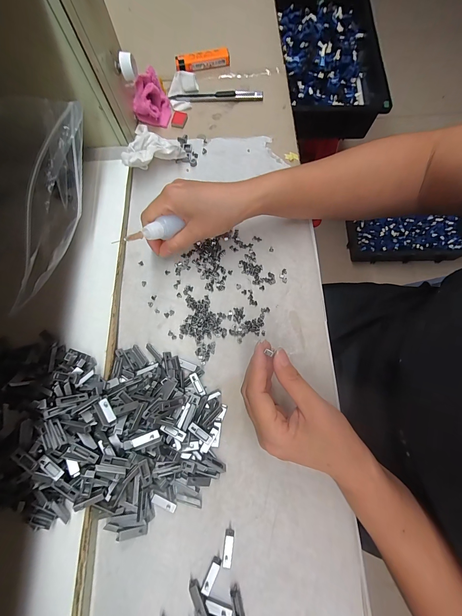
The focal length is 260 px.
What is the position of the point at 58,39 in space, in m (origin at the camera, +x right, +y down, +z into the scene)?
(-0.154, -0.240, 0.236)

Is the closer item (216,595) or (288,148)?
(216,595)

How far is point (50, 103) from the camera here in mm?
255

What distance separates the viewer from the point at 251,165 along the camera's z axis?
0.347 meters

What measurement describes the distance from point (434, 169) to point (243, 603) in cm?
41.8

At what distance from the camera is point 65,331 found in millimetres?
272

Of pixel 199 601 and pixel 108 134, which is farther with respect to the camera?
pixel 108 134

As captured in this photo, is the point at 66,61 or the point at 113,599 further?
the point at 66,61

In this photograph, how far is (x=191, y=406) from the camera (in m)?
0.248

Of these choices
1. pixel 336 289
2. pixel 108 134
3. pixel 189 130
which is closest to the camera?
pixel 108 134

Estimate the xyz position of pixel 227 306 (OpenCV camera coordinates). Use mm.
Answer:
(-4, -2, 293)

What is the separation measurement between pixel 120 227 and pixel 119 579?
0.335 m

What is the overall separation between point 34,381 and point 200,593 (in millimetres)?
230

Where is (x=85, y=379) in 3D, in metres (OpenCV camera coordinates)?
(-0.132, 0.065, 0.240)

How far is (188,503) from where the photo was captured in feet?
0.778

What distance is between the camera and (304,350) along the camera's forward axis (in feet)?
0.906

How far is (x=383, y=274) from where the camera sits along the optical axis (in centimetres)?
108.1

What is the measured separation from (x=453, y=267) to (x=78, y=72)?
1266mm

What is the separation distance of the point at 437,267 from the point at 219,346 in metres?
1.127

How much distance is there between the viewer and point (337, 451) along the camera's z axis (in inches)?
7.52

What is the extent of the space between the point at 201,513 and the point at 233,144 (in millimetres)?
422

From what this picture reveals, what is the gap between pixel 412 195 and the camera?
0.894ft

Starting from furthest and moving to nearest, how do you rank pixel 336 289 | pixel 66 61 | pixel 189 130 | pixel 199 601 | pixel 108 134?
pixel 336 289 > pixel 189 130 > pixel 108 134 > pixel 66 61 > pixel 199 601
